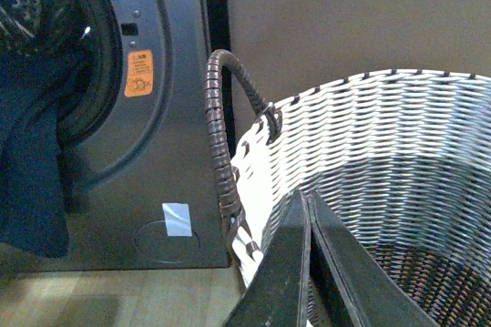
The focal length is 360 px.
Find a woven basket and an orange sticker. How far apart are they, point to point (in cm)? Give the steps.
Woven basket: pixel (434, 163), depth: about 50.7 cm
Orange sticker: pixel (140, 61), depth: about 46.6 cm
Offset across the image: about 42.0 cm
Depth offset = 50.7 - 46.6 = 4.1 cm
Straight-line distance = sqrt(offset across the image^2 + depth offset^2) = sqrt(42.0^2 + 4.1^2) = 42.2 cm
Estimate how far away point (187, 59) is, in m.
0.450
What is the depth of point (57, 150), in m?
0.530
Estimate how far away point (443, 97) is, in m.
0.466
